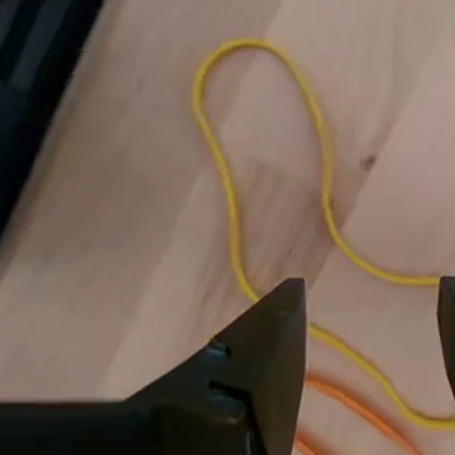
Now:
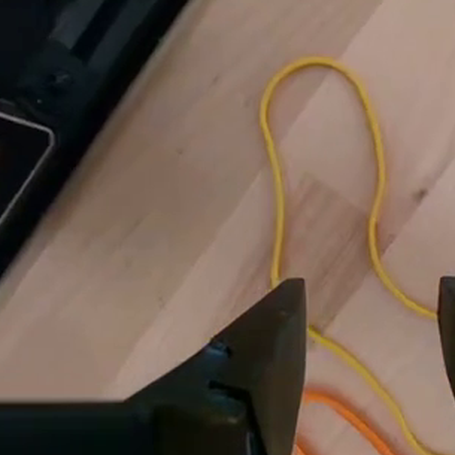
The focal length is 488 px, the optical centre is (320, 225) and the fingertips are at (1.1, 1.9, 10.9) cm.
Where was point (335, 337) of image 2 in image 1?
[309, 318]
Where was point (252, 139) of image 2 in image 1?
[191, 132]
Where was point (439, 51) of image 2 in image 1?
[363, 12]
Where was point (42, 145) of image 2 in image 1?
out of view
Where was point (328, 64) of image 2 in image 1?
[254, 44]
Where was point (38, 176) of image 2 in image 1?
out of view
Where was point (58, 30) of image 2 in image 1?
out of view
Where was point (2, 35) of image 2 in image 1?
out of view
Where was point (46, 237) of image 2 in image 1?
[4, 265]
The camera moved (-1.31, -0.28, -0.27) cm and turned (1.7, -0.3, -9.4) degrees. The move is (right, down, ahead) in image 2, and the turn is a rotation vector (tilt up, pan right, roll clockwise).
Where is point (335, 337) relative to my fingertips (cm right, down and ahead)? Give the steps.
Match in image 1: (309, 318)
Lens distortion: small
Without the rotation = (309, 318) rotated by (-1.7, 0.3, 9.4) degrees = (295, 330)
Disparity in x = 295 − 335 = -40 px
Pixels from centre = 295 − 320 = -25 px
Depth = (focal length × move right − pixels from centre × move ahead) / disparity = (488 × (-1.31) − (-25) × (-0.27)) / (-40) = (-639.28 − 6.75) / (-40) = -646.03 / (-40) = 16.2 cm
Right of the camera = (x − centre x) × depth / focal length = (335 − 320) × 16.2 / 488 = 0.5 cm
Down from the camera = (y − centre y) × depth / focal length = (337 − 225) × 16.2 / 488 = 3.7 cm
Offset = (right, down, depth) − fingertips = (0.5, 3.7, 16.2) − (1.1, 1.9, 10.9) = (-0.6, 1.8, 5.3) cm
If I closed now, would that point be between the fingertips? no
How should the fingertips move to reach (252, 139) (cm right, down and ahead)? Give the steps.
Match in image 1: (191, 132)
Lens distortion: small
Without the rotation = (191, 132) rotated by (-1.7, 0.3, 9.4) degrees = (210, 128)
Disparity in x = 210 − 252 = -42 px
Pixels from centre = 210 − 320 = -110 px
Depth = (focal length × move right − pixels from centre × move ahead) / disparity = (488 × (-1.31) − (-110) × (-0.27)) / (-42) = (-639.28 − 29.7) / (-42) = -668.98 / (-42) = 15.9 cm
Right of the camera = (x − centre x) × depth / focal length = (252 − 320) × 15.9 / 488 = -2.2 cm
Down from the camera = (y − centre y) × depth / focal length = (139 − 225) × 15.9 / 488 = -2.8 cm
Offset = (right, down, depth) − fingertips = (-2.2, -2.8, 15.9) − (1.1, 1.9, 10.9) = (-3.3, -4.7, 5.0) cm
If I closed now, would that point be between the fingertips? no
